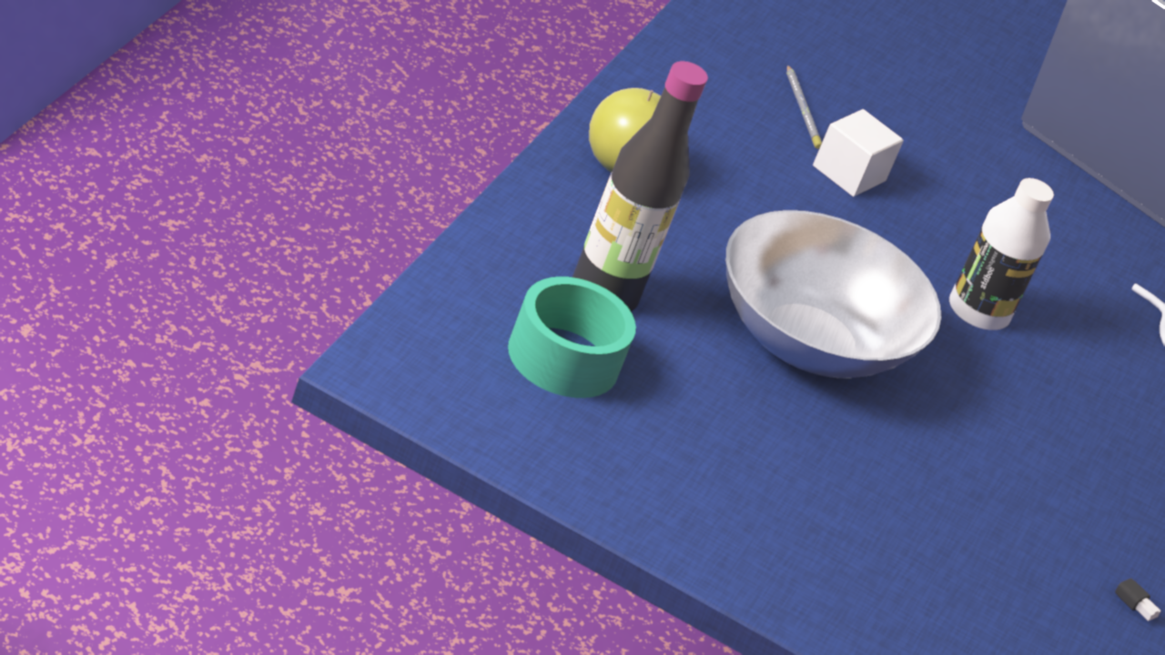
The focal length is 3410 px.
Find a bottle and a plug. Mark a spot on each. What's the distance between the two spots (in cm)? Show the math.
Bottle: at (643, 193), depth: about 275.2 cm
Plug: at (1137, 599), depth: about 272.7 cm
Difference across the image: about 51.1 cm
Depth difference = 275.2 - 272.7 = 2.5 cm
Distance = sqrt(difference across the image^2 + depth difference^2) = sqrt(51.1^2 + 2.5^2) = 51.2 cm
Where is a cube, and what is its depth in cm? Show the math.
Location: (857, 152)
Edge pixels: (835, 182), (880, 123)
Apparent span = sqrt((880 - 835)^2 + (182 - 123)^2) = 74 px
Physical span: about 6.7 cm
Distance from the camera = focal length * physical span / apparent span = 3410 * 6.7 / 74 = 308.7 cm
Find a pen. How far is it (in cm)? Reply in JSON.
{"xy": [804, 107], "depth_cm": 314.2}
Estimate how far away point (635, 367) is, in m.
2.786
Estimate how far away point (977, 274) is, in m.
2.946
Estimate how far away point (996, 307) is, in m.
2.955
